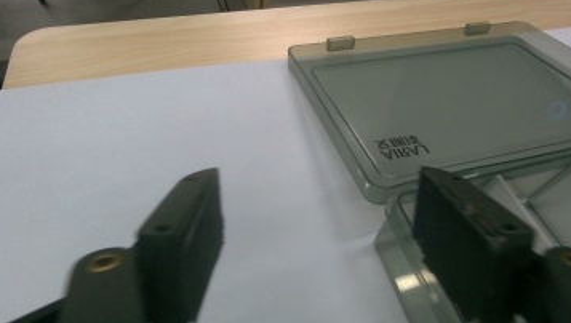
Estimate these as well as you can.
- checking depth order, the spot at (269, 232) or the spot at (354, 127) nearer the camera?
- The closer one is the spot at (269, 232).
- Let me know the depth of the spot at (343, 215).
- Its depth is about 17.8 centimetres.
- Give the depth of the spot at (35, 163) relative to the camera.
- Close to 18.3 centimetres.
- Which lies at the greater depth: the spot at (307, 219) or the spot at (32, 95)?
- The spot at (32, 95) is the more distant one.
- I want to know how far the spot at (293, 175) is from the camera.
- Estimated at 19.0 centimetres.
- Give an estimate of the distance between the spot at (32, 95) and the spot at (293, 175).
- Around 16.7 centimetres, point to point.
